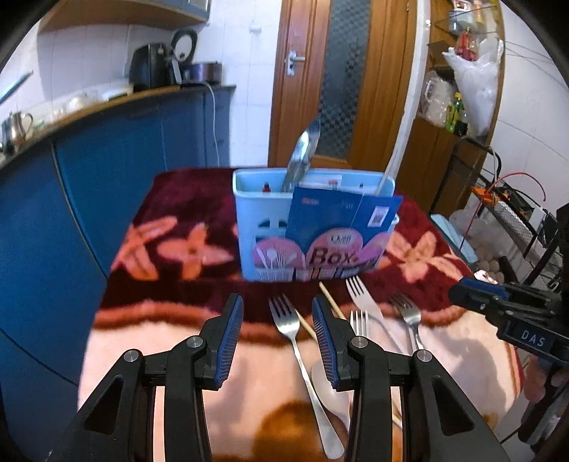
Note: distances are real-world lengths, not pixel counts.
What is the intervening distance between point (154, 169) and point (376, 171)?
138.3 centimetres

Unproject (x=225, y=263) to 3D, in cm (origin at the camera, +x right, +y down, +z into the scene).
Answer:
(-7.1, 2.6, 28.1)

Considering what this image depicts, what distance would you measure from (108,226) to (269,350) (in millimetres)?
650

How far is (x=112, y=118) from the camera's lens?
0.42 meters

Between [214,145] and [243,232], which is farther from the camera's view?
[214,145]

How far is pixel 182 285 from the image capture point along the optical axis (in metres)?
0.23

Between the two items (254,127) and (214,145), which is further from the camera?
(254,127)

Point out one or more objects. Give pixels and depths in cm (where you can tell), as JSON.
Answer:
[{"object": "flowered cloth", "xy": [171, 245], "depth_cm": 27.7}, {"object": "wire rack", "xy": [516, 220]}, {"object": "wooden door", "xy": [341, 71], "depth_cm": 101.0}, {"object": "metal spoon", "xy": [302, 156], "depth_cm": 21.7}, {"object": "chopstick", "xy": [383, 182], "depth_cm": 25.5}, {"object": "light blue utensil box", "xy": [270, 227], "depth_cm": 20.7}]

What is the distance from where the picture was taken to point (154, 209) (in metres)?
0.33

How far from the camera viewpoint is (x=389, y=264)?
0.31m

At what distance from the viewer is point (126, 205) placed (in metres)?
0.61

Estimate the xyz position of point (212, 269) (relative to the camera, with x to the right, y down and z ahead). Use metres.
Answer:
(-0.087, 0.035, 0.274)

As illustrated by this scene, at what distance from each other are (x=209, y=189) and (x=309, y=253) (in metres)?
0.26

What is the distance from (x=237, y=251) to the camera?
0.29 m

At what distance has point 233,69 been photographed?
1.09 meters

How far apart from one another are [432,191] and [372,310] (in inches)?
38.13

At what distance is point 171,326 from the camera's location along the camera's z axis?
0.19m

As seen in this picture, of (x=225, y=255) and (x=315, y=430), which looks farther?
(x=225, y=255)
